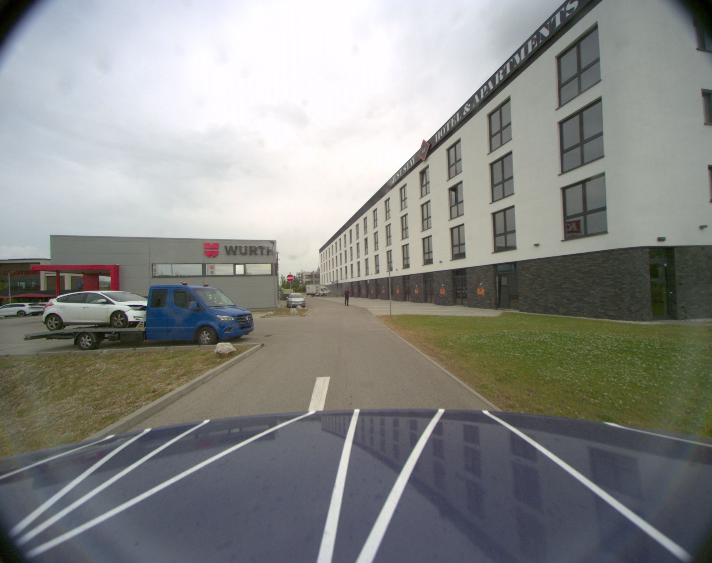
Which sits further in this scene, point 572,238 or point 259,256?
point 259,256

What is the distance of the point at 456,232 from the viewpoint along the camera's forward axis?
776 inches

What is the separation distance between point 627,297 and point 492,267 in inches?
257

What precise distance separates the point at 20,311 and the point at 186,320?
4170 cm

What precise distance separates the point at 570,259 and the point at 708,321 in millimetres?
5004

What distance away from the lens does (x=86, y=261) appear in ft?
65.1

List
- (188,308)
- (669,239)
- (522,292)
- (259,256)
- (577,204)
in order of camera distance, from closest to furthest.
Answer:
1. (188,308)
2. (669,239)
3. (577,204)
4. (522,292)
5. (259,256)

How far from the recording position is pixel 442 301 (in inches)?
826

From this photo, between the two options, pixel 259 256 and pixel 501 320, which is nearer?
pixel 501 320

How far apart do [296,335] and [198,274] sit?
53.4 feet

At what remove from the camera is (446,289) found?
66.7 ft

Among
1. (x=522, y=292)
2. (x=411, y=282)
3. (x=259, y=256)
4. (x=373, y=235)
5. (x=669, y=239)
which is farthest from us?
(x=373, y=235)

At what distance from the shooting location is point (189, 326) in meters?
8.62

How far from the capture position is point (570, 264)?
11578 mm

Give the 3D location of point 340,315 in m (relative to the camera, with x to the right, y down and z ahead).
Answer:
(-1.18, 2.15, 17.41)

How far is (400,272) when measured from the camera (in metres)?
27.8

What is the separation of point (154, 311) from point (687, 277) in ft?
66.5

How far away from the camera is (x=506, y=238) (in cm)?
1501

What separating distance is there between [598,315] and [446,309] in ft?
27.6

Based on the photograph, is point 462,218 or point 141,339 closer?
point 141,339

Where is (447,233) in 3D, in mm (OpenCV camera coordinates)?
(7215, -4057, 19983)

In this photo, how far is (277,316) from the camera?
1733cm

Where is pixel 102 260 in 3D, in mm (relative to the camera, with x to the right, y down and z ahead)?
(-20584, -1924, 20156)
